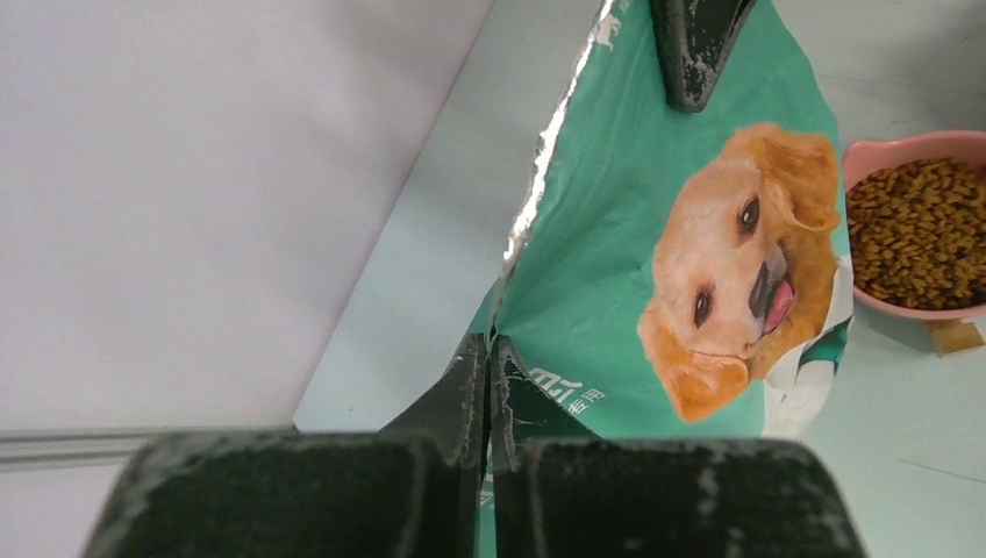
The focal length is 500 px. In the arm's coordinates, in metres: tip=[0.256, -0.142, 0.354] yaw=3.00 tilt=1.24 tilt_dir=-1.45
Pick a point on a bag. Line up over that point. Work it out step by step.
Bag: pixel (669, 301)
Going straight down, the gripper lands at: (749, 393)
Error right in the picture ~ 0.039 m (measured parallel to the ground, though from here the point appears left of the landing spot)
Error up in the picture ~ 0.016 m
Picture right, in the arm's axes = (cos(yaw), sin(yaw)) = (cos(3.00), sin(3.00)) = (-0.990, 0.141)
Picture up, in the arm's axes = (-sin(yaw), cos(yaw)) = (-0.141, -0.990)
Move = error right * picture right + error up * picture up = 0.039 * (-0.990, 0.141) + 0.016 * (-0.141, -0.990) = (-0.041, -0.010) m
Target = tip + move = (0.256, -0.142) + (-0.041, -0.010) = (0.215, -0.152) m
Distance to move = sqrt((-0.041)**2 + (-0.010)**2) = 0.042 m
Lined up before the move (within 0.02 m)? 0.042 >= 0.02, so no
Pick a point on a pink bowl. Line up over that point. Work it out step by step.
Pink bowl: pixel (871, 156)
Going straight down, the gripper lands at: (749, 393)
Error right in the picture ~ 0.112 m
Error up in the picture ~ 0.156 m
Picture right, in the arm's axes = (cos(yaw), sin(yaw)) = (cos(3.00), sin(3.00)) = (-0.990, 0.141)
Picture up, in the arm's axes = (-sin(yaw), cos(yaw)) = (-0.141, -0.990)
Move = error right * picture right + error up * picture up = 0.112 * (-0.990, 0.141) + 0.156 * (-0.141, -0.990) = (-0.133, -0.139) m
Target = tip + move = (0.256, -0.142) + (-0.133, -0.139) = (0.123, -0.281) m
Distance to move = sqrt((-0.133)**2 + (-0.139)**2) = 0.192 m
Lined up before the move (within 0.02 m)? 0.192 >= 0.02, so no
